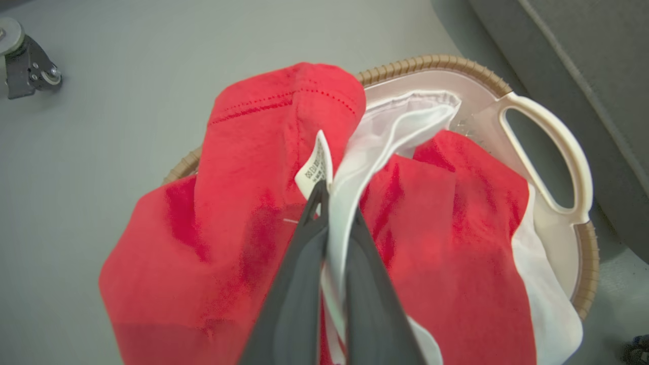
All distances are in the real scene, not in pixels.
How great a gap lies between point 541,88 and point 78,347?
653 mm

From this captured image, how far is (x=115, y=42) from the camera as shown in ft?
1.085

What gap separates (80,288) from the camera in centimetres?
27.2

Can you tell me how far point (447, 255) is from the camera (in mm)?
172

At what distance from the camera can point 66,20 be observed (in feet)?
1.081

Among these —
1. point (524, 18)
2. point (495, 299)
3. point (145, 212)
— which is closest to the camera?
point (145, 212)

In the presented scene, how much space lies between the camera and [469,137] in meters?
0.238

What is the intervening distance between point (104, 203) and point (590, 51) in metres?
0.571

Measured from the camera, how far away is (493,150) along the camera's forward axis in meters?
0.226

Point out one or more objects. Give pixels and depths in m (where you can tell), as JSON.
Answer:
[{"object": "white label", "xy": [314, 169]}, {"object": "clothing", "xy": [244, 203]}, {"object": "basket", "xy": [431, 62], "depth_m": 0.196}]

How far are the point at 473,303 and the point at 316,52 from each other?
1.144 ft

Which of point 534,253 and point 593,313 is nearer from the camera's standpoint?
point 534,253

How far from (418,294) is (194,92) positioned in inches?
13.69

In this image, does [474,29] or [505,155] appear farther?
[474,29]

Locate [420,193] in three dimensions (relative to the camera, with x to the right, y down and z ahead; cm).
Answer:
(6.8, 1.5, 17.7)

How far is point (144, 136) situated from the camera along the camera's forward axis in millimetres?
312

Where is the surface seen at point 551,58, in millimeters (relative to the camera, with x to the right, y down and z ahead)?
(264, -134, 277)

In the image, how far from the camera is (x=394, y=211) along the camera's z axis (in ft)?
0.561
